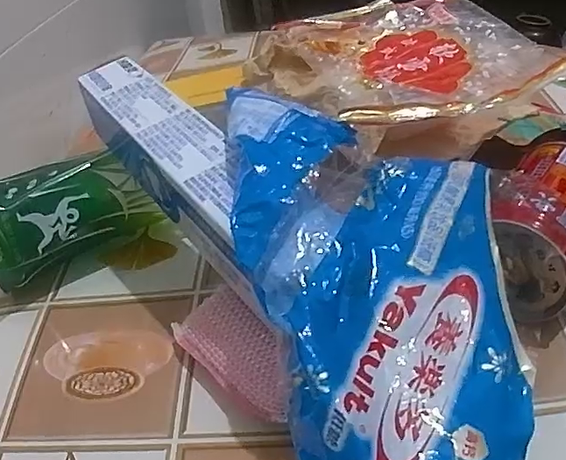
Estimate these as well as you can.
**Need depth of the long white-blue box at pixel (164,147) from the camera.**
24.3 cm

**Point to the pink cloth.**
(239,349)

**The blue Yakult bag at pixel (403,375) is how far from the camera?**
15.9 cm

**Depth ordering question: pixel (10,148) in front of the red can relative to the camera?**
no

